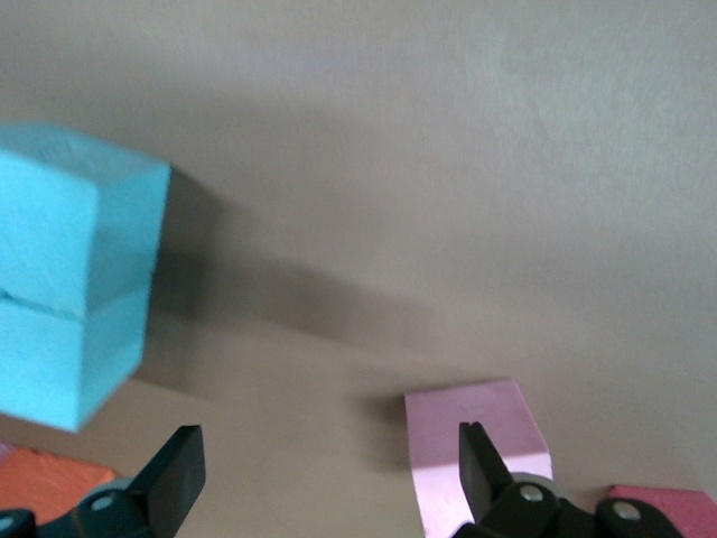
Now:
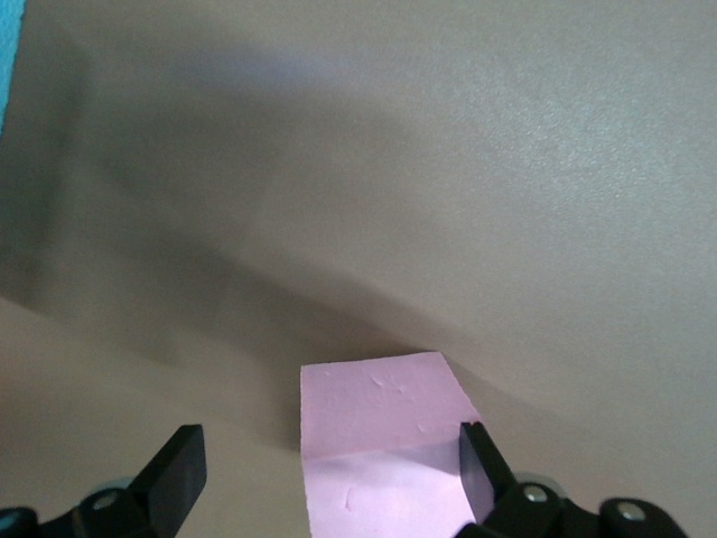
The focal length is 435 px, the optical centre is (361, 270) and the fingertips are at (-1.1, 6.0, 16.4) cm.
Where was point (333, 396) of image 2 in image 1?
[430, 419]
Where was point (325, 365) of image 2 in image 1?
[423, 395]
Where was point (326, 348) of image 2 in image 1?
[424, 383]
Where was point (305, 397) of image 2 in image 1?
[410, 421]
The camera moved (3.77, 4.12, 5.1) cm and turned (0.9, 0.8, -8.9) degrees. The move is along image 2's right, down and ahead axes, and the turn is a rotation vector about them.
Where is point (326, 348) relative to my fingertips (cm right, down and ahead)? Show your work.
In image 1: (424, 383)
Lens distortion: small
Corrected for the turn = (424, 383) rotated by (-0.9, -0.8, 8.9) degrees = (399, 398)
Parallax in x = 399 - 326 = 73 px
Pixels from centre = 399 - 361 = 38 px
Depth = (focal length * move right - pixels from centre * move ahead) / parallax = (435 * 3.77 - 38 * 5.1) / 73 = (1639.95 - 193.8) / 73 = 1446.15 / 73 = 19.8 cm
Right of the camera = (x - centre x) * depth / focal length = (326 - 361) * 19.8 / 435 = -1.6 cm
Down from the camera = (y - centre y) * depth / focal length = (348 - 270) * 19.8 / 435 = 3.6 cm
Offset = (right, down, depth) - fingertips = (-1.6, 3.6, 19.8) - (-1.1, 6.0, 16.4) = (-0.5, -2.4, 3.4) cm
Would closing now pinch that exact spot? no
